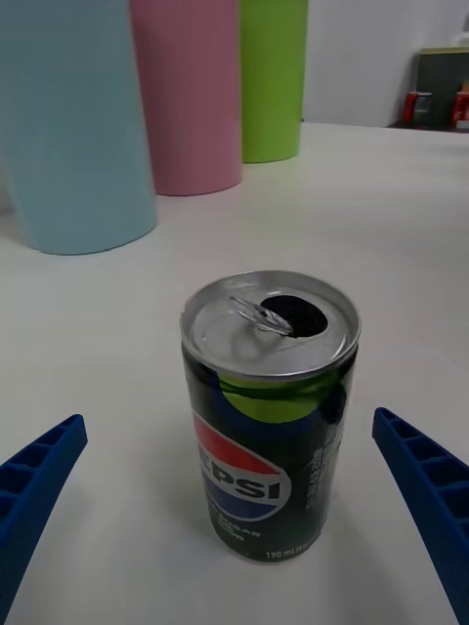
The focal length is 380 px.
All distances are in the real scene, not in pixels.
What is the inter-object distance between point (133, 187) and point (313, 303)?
1.056 feet

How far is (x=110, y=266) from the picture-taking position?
0.370 metres

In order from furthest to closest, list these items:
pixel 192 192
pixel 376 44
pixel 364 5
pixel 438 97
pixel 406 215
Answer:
pixel 438 97, pixel 376 44, pixel 364 5, pixel 192 192, pixel 406 215

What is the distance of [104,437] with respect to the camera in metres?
0.201

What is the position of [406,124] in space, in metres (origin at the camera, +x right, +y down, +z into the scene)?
(0.635, -0.695, 1.391)

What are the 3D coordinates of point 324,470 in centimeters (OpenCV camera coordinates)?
(3.0, 5.1, 12.5)

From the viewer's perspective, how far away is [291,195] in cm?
50.7

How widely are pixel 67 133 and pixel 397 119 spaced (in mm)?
1392

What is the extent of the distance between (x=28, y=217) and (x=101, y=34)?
0.584ft

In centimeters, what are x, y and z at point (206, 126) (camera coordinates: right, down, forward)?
(-3.3, -23.8, 48.2)

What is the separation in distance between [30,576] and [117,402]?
0.089m

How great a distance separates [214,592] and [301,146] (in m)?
0.732

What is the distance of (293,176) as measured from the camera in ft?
1.896

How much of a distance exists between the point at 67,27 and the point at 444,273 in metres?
0.357

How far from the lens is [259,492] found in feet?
0.397

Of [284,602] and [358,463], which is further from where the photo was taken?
[358,463]

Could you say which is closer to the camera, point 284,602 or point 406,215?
point 284,602

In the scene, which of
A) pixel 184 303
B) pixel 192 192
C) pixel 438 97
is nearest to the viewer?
pixel 184 303

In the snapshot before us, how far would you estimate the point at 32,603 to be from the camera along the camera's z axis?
0.141 m

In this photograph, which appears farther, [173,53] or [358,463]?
[173,53]

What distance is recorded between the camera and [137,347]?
0.263 meters

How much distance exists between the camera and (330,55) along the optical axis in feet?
3.060

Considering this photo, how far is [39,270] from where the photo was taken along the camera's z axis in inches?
14.63
